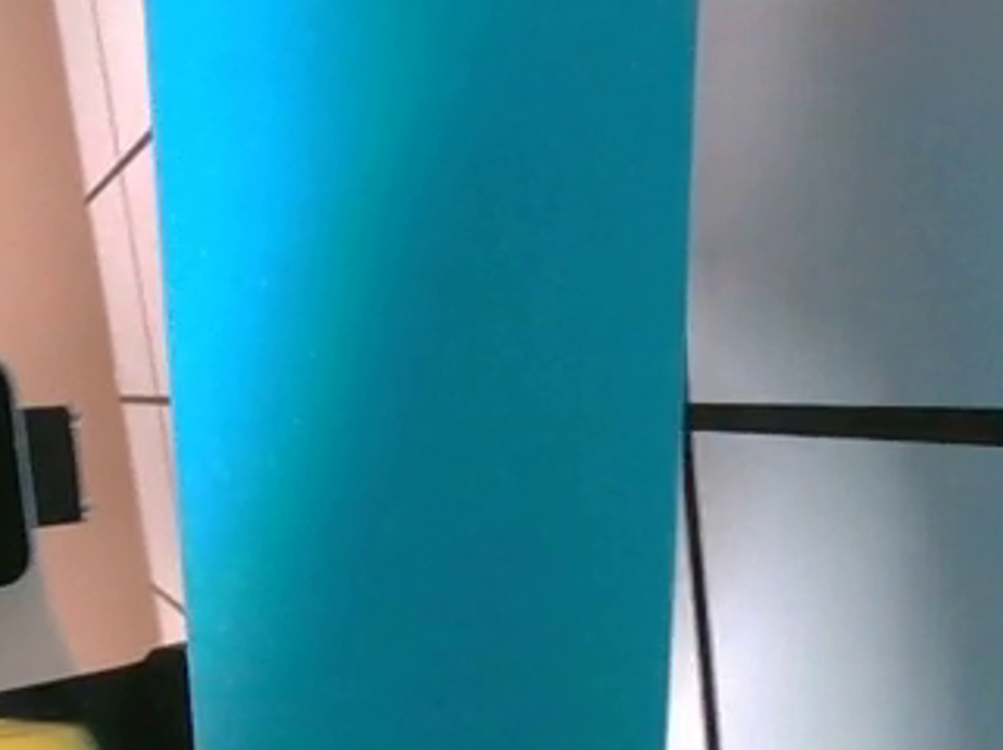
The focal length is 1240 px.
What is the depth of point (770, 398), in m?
0.160
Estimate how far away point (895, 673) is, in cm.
14.8
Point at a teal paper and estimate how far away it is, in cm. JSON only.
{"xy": [423, 4], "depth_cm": 5.3}
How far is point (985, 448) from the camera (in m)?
0.129
